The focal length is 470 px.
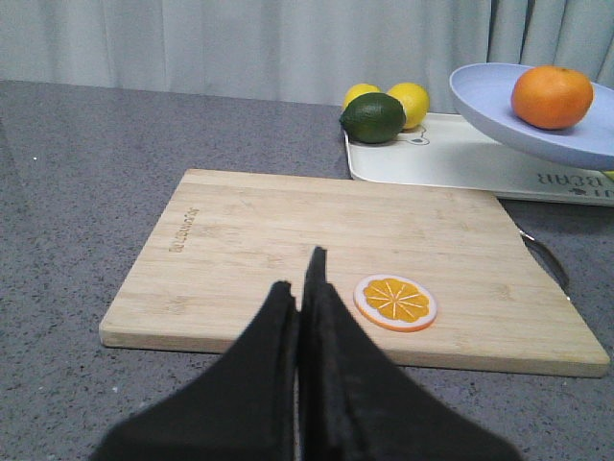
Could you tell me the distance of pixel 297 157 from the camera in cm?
59.3

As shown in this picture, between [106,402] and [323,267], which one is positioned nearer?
[323,267]

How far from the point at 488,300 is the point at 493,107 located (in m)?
0.268

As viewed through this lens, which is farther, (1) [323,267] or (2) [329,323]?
(1) [323,267]

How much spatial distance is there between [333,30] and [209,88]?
22.3 centimetres

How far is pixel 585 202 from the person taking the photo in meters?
0.524

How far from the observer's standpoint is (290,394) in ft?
0.291

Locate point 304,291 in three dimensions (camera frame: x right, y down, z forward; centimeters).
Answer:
(-0.1, 2.4, 13.5)

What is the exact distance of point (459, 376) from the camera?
30.3cm

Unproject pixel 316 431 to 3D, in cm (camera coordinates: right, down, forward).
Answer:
(0.1, 4.0, 8.4)

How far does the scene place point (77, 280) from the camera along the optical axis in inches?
14.06

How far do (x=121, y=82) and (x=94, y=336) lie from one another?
577 millimetres

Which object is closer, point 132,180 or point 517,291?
point 517,291

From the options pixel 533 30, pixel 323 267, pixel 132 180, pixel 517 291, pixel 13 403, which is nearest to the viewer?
pixel 323 267

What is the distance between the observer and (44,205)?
0.449m

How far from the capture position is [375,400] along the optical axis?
6.9cm

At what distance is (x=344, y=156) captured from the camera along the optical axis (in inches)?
23.87

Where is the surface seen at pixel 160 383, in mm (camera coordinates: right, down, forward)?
(-87, 104, 282)

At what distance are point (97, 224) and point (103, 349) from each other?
0.519ft

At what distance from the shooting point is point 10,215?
430 millimetres

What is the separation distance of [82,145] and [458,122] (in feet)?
1.785

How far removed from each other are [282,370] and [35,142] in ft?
1.962

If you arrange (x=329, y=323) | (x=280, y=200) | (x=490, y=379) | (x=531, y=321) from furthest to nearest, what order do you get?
1. (x=280, y=200)
2. (x=531, y=321)
3. (x=490, y=379)
4. (x=329, y=323)
